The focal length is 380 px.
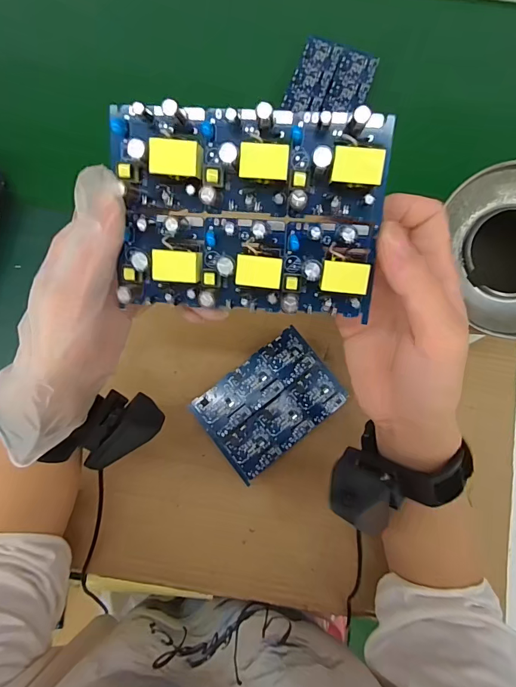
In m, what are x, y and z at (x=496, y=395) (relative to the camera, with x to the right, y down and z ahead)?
(0.265, 0.057, 0.418)

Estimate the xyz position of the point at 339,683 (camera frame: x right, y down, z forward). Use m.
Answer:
(0.059, 0.245, 0.270)

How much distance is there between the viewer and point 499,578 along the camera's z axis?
376 millimetres

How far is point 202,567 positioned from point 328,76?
582 mm

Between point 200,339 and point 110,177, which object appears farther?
point 200,339

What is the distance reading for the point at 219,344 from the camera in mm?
424

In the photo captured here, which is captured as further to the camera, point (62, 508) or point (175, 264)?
point (62, 508)

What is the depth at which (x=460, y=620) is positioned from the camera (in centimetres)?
26.5

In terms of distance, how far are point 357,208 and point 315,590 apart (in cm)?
35.4

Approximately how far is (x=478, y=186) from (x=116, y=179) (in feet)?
0.95

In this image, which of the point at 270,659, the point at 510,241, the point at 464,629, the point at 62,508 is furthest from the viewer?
the point at 510,241

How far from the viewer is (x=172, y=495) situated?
376 mm

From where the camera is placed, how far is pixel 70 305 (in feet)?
0.58

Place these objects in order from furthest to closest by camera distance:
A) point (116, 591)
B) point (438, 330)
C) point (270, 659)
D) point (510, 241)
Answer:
point (116, 591)
point (510, 241)
point (270, 659)
point (438, 330)

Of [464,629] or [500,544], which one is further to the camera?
[500,544]

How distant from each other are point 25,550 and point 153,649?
13.5 centimetres

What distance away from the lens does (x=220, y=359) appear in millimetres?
419

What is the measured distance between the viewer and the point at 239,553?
0.37m

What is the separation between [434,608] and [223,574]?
0.19 m

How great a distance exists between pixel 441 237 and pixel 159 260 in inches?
5.54

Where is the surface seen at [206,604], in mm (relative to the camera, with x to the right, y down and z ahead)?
(-53, 267, 384)

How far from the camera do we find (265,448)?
1.214ft

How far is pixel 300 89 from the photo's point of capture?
466 mm
